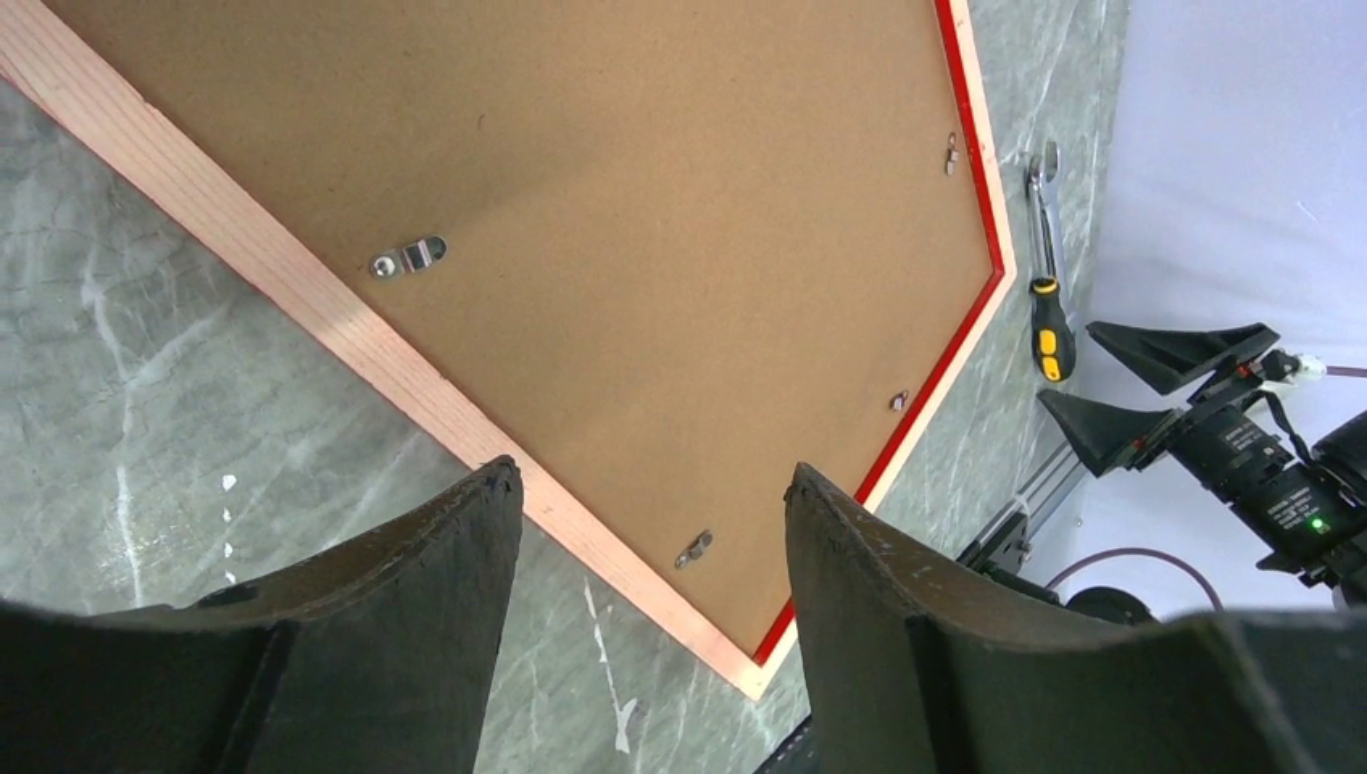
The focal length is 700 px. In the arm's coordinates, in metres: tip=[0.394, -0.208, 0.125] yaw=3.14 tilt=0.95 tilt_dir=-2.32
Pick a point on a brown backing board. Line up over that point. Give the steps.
Brown backing board: at (666, 162)
Spot straight below the gripper: (456, 393)
Gap right in the picture ≈ 0.090 m
Gap up in the picture ≈ 0.073 m
Picture right, in the arm's axes = (cos(yaw), sin(yaw)) = (cos(3.14), sin(3.14)) = (-1.000, 0.002)
Picture up, in the arm's axes = (-sin(yaw), cos(yaw)) = (-0.002, -1.000)
Move = gap right × picture right + gap up × picture up = 0.090 × (-1.000, 0.002) + 0.073 × (-0.002, -1.000) = (-0.090, -0.073) m
Target = tip + move = (0.394, -0.208) + (-0.090, -0.073) = (0.304, -0.281) m
Length of the move = √((-0.090)² + (-0.073)²) = 0.116 m
Lined up before the move (within 0.02 m)? 0.116 ≥ 0.02, so no
